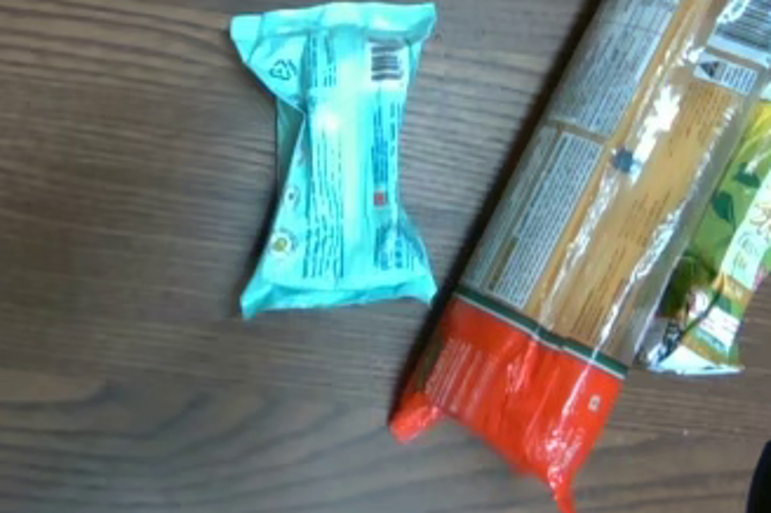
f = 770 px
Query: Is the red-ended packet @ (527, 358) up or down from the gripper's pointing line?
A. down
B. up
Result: A.
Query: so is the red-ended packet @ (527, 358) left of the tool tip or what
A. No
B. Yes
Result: A.
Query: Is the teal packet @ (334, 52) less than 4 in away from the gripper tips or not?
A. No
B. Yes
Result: A.
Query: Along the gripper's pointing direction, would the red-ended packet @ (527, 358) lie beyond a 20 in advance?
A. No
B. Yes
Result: A.
